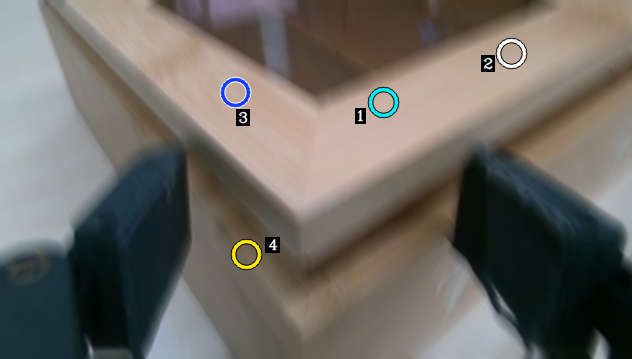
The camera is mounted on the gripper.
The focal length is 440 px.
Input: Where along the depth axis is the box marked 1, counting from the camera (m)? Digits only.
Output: 0.091
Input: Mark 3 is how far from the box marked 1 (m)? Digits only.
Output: 0.032
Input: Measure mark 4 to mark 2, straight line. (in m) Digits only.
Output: 0.079
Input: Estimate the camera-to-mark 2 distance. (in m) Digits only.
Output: 0.108
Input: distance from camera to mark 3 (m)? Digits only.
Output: 0.095
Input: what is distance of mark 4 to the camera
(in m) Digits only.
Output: 0.089
